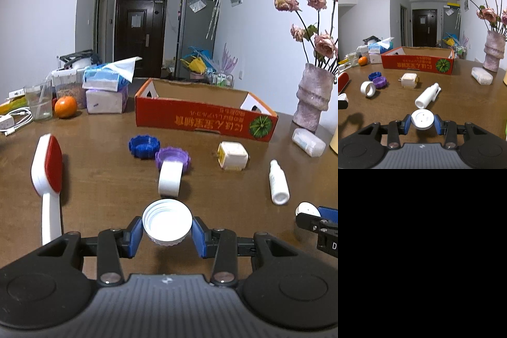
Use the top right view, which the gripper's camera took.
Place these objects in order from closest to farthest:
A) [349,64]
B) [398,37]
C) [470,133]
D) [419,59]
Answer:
1. [470,133]
2. [419,59]
3. [349,64]
4. [398,37]

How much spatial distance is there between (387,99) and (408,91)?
0.230ft

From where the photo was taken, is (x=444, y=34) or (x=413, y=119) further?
(x=444, y=34)

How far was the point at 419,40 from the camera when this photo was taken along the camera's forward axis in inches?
176.89

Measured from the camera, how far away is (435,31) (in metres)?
4.137

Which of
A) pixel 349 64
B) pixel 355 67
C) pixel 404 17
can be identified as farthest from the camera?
pixel 404 17

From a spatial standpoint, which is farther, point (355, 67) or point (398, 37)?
point (398, 37)

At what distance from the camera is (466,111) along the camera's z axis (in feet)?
0.708

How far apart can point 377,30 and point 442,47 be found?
2113 mm

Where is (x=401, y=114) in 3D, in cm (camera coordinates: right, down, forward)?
(-4.7, 6.8, 21.3)

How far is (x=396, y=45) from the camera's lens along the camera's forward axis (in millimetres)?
3060

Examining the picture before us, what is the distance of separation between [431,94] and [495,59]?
0.482 meters

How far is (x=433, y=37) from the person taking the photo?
14.162ft

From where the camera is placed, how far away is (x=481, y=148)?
0.141 ft

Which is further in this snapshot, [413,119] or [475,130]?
[413,119]

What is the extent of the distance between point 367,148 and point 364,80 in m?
0.388

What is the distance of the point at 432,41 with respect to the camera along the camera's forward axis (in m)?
4.422

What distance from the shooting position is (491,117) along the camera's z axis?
19.3 centimetres

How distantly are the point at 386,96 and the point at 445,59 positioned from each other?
0.248 meters

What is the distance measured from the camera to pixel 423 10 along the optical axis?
11.940 feet

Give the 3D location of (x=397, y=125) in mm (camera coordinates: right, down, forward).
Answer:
(-24, 38, 83)

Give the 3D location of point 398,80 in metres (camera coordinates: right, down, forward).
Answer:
(-0.089, -0.017, 0.350)

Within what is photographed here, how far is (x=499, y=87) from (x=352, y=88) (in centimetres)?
61.0
